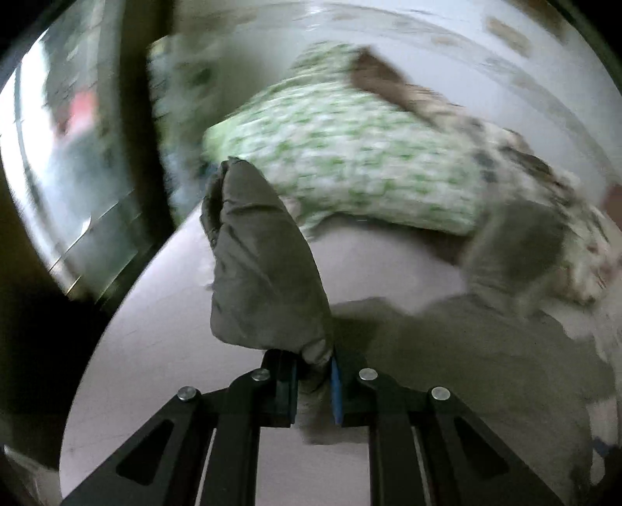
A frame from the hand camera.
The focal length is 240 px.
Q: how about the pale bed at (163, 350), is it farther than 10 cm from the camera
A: Yes.
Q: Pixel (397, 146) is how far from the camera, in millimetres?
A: 345 mm.
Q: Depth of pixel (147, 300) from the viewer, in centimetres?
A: 31.8 cm.
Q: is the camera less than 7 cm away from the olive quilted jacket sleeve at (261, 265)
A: No.
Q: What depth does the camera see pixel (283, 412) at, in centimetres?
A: 6.8 cm.
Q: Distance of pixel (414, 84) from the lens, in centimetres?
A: 48.2 cm.
